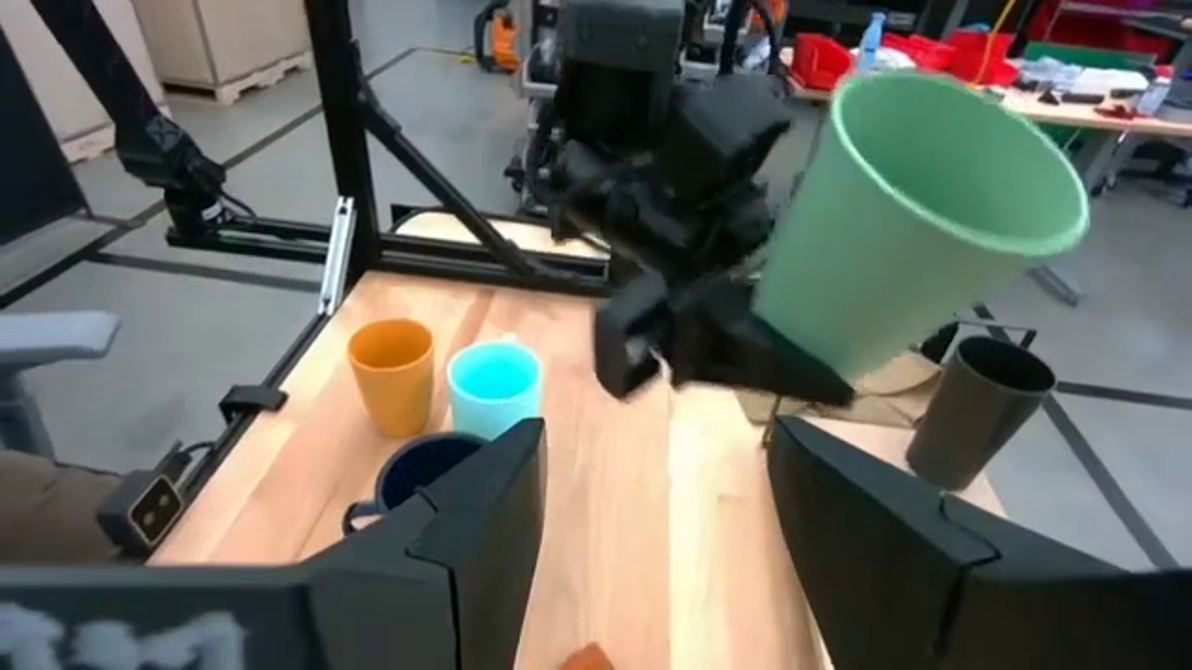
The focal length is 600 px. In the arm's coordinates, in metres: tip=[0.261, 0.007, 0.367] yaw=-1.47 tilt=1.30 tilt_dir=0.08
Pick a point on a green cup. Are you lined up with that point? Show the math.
Green cup: at (896, 213)
Going straight down, the gripper lands: below the picture
Error right in the picture: about 0.077 m
Error up in the picture: about 0.090 m
Picture right, in the arm's axes = (cos(yaw), sin(yaw)) = (cos(-1.47), sin(-1.47)) = (0.101, -0.995)
Picture up, in the arm's axes = (-sin(yaw), cos(yaw)) = (0.995, 0.101)
Move = error right * picture right + error up * picture up = 0.077 * (0.101, -0.995) + 0.090 * (0.995, 0.101) = (0.097, -0.068) m
Goal = tip + move = (0.261, 0.007) + (0.097, -0.068) = (0.358, -0.061) m
Distance to move = sqrt(0.097^2 + (-0.068)^2) = 0.118 m
Lined up (within 0.02 m)? 0.118 >= 0.02, so no
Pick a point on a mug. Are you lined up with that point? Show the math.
Mug: at (433, 455)
Going straight down, the gripper lands: below the picture
Error right in the picture: about -0.124 m
Error up in the picture: about 0.261 m
Picture right, in the arm's axes = (cos(yaw), sin(yaw)) = (cos(-1.47), sin(-1.47)) = (0.101, -0.995)
Picture up, in the arm's axes = (-sin(yaw), cos(yaw)) = (0.995, 0.101)
Move = error right * picture right + error up * picture up = -0.124 * (0.101, -0.995) + 0.261 * (0.995, 0.101) = (0.247, 0.150) m
Goal = tip + move = (0.261, 0.007) + (0.247, 0.150) = (0.508, 0.157) m
Distance to move = sqrt(0.247^2 + 0.150^2) = 0.289 m
Lined up (within 0.02 m)? 0.289 >= 0.02, so no
